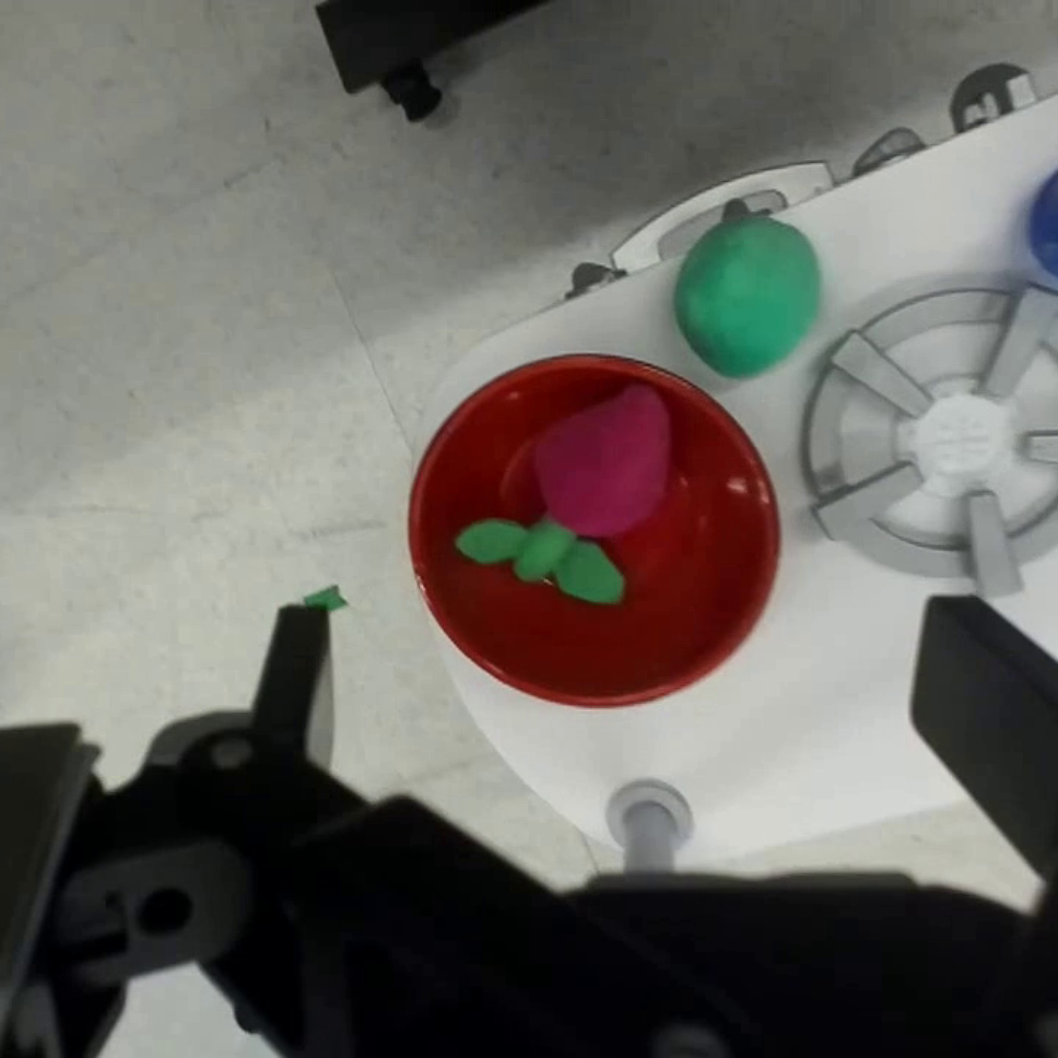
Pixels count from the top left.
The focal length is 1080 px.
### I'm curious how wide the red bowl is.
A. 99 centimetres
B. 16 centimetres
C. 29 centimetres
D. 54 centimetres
B

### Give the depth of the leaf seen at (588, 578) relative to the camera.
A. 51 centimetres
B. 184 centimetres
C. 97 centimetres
A

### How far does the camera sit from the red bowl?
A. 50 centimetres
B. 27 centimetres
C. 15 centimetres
A

